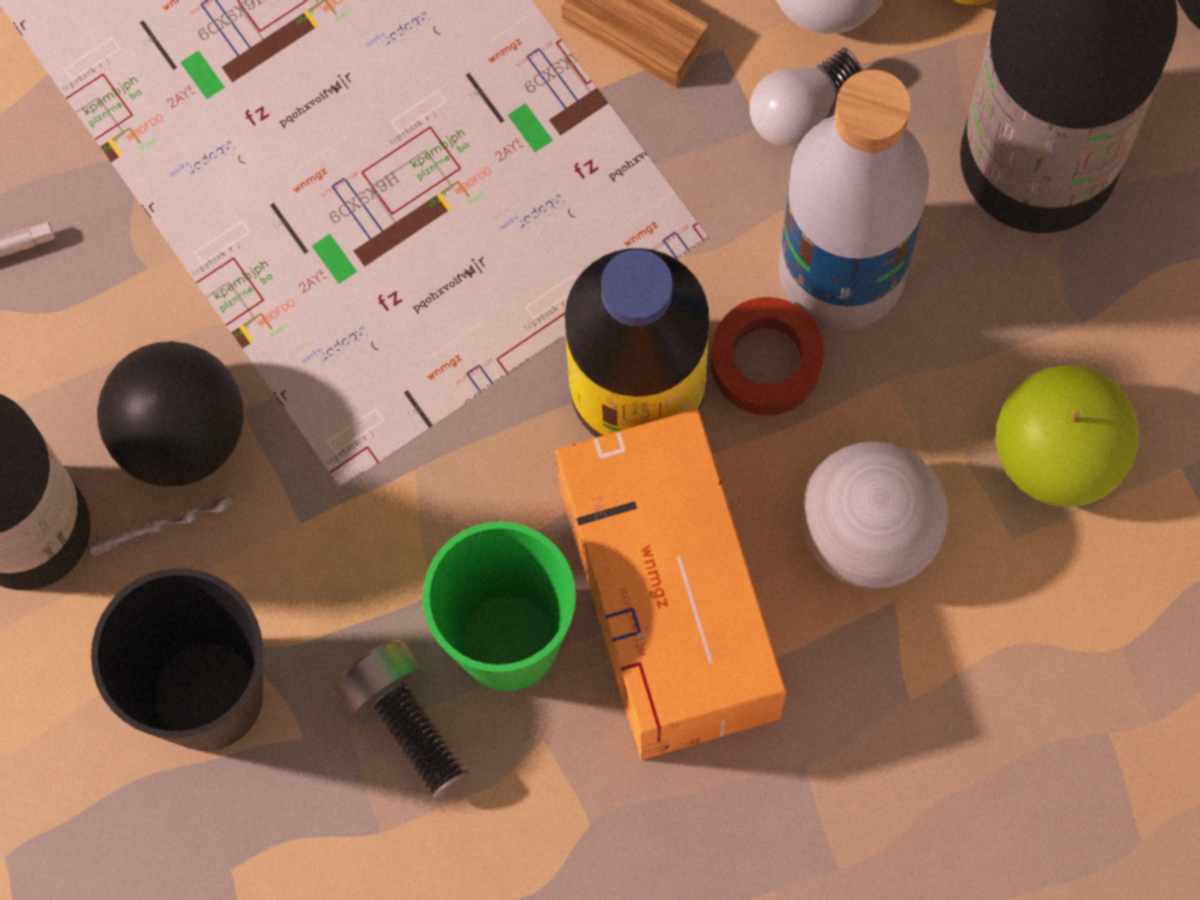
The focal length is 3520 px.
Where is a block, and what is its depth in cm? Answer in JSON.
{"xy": [642, 33], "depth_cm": 166.3}
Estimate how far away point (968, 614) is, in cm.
161.7
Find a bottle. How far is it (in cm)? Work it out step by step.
Location: (635, 340)
Opposite edges: (566, 346), (708, 335)
Apparent size = √((708 − 566)² + (346 − 335)²) = 142 px
True size ≈ 6.2 cm
Depth = focal length × true size ÷ apparent size = 3520 × 6.2 ÷ 142 = 153.7 cm
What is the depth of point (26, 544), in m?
1.547
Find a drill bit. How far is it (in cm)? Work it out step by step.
Location: (156, 527)
Opposite edges: (90, 551), (231, 501)
Apparent size = √((231 − 90)² + (551 − 501)²) = 150 px
True size ≈ 6.8 cm
Depth = focal length × true size ÷ apparent size = 3520 × 6.8 ÷ 150 = 159.6 cm
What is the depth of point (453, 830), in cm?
159.6
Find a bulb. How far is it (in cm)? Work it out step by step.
Location: (799, 98)
Opposite edges: (759, 133), (844, 48)
Apparent size = √((844 − 759)² + (133 − 48)²) = 120 px
True size ≈ 5.9 cm
Depth = focal length × true size ÷ apparent size = 3520 × 5.9 ÷ 120 = 173.1 cm
